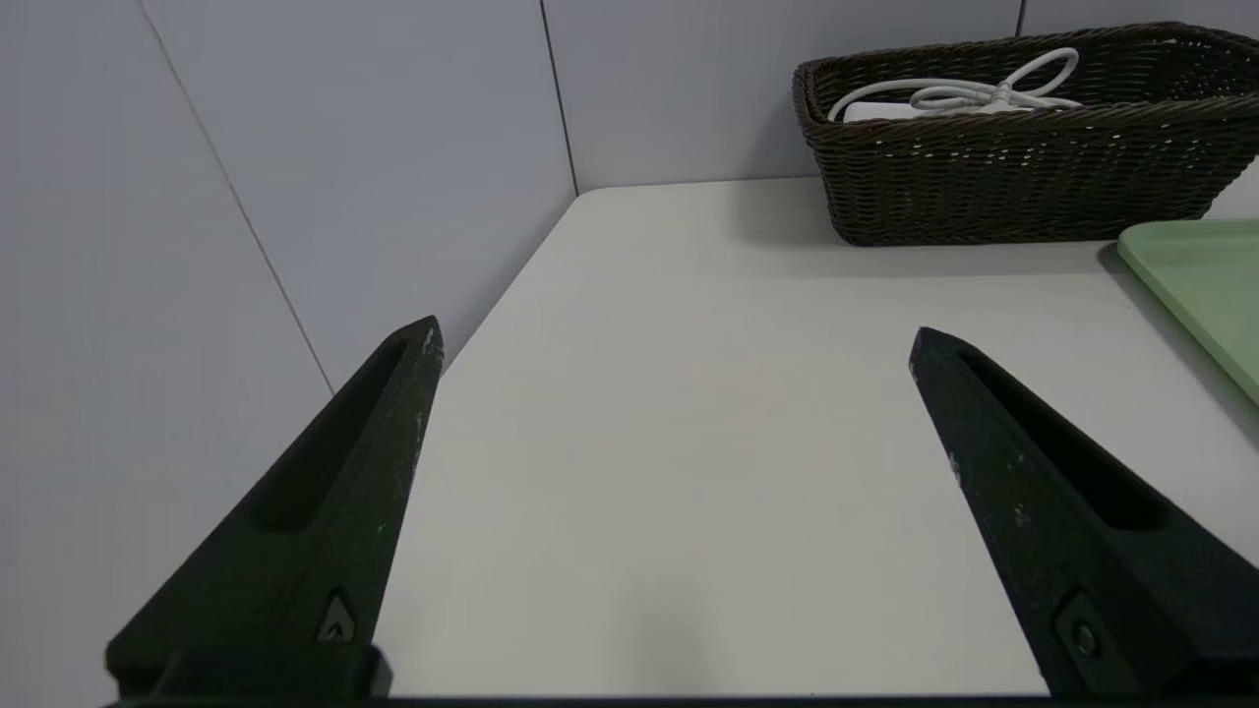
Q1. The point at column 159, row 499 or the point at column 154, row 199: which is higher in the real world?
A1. point at column 154, row 199

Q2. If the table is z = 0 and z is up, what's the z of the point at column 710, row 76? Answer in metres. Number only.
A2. 0.098

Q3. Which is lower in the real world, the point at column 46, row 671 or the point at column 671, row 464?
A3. point at column 671, row 464

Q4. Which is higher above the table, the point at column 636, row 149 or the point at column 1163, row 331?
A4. point at column 636, row 149

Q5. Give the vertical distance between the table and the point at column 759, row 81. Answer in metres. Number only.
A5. 0.090

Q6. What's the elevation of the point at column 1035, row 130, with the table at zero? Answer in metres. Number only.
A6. 0.093

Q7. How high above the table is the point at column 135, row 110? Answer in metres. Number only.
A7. 0.198

